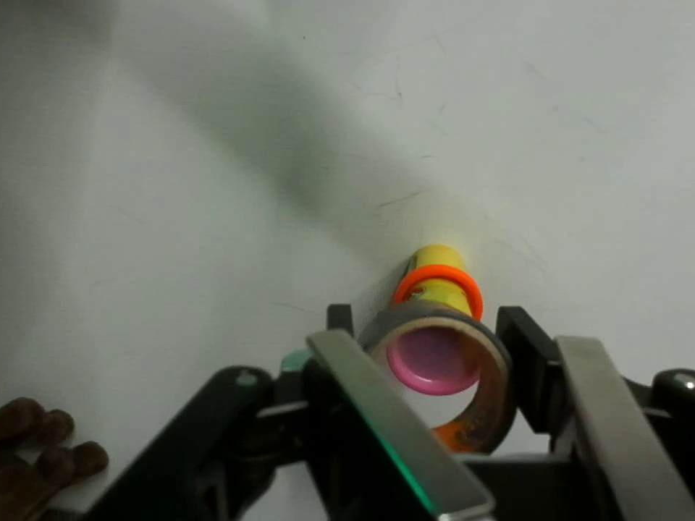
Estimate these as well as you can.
From where the picture was taken, point (327, 121) is about 33.3 cm away.
The camera is separated from point (138, 85) by 34.0 cm.
From the viewpoint of this photo, point (619, 193) is 32.8 cm away.
Looking through the camera, point (217, 250) is about 38.2 cm away.
Measured from the camera, the closer of point (0, 442) and point (396, 443) is point (396, 443).
The depth of point (29, 300) is 42.5 cm.
